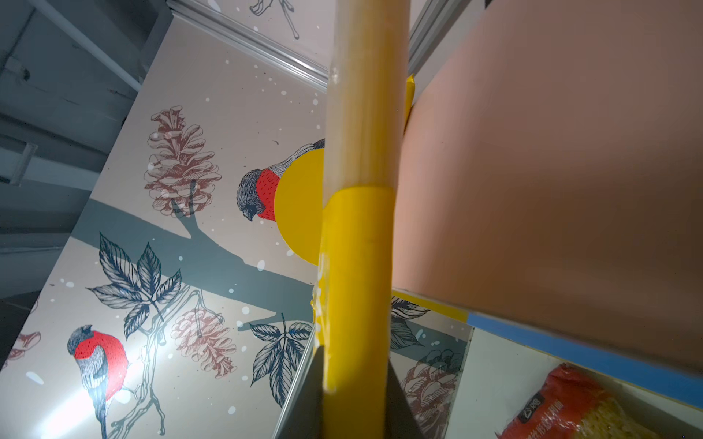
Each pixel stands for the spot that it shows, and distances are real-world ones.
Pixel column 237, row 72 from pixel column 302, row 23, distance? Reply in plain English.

The direct distance between pixel column 237, row 72 and pixel column 302, row 23 works out to 0.204 metres.

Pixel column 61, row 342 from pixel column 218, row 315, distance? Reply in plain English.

The direct distance between pixel column 61, row 342 and pixel column 218, row 315 works out to 0.306 metres.

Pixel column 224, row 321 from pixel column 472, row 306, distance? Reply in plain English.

The direct distance between pixel column 224, row 321 and pixel column 472, row 306 works out to 0.625 metres.

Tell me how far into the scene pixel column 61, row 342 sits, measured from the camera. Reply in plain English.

The distance between the lens and pixel column 61, row 342 is 0.518 metres.

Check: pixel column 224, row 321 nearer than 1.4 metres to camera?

Yes.

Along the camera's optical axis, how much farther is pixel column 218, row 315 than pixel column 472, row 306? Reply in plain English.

Along the optical axis, pixel column 218, row 315 is offset behind pixel column 472, row 306 by 0.483 metres.

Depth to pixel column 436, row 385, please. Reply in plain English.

The distance between the lens and pixel column 436, row 385 is 0.657 metres.

